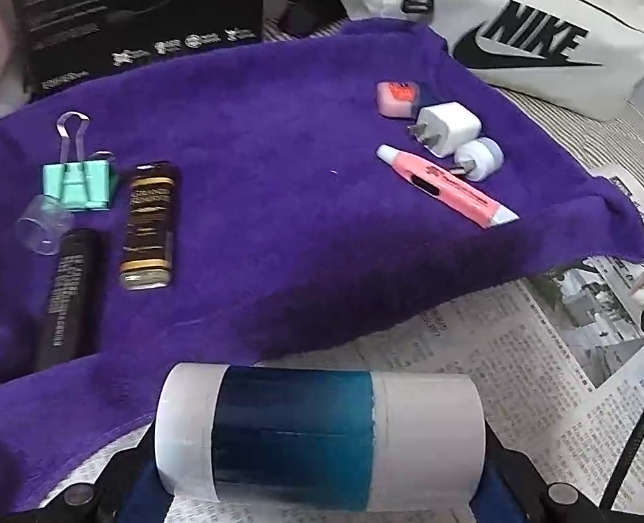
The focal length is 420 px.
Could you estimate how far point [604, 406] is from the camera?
16.0 cm
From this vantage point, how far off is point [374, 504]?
8.2 cm
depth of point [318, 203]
21.6 cm
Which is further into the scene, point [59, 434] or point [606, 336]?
point [606, 336]
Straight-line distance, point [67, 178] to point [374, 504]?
21.5 cm
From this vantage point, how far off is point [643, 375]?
17.1 cm
